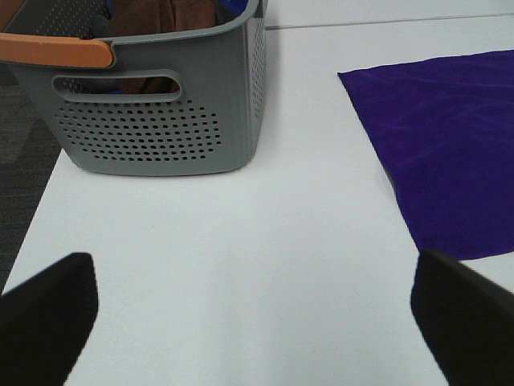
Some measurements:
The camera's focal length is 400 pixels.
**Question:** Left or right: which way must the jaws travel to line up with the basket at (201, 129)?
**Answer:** left

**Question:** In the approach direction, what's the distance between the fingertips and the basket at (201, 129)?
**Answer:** 0.303 metres

